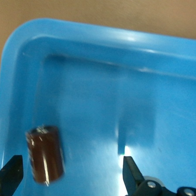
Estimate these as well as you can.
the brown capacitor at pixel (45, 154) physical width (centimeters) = 3.0
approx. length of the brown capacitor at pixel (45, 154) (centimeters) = 5.4
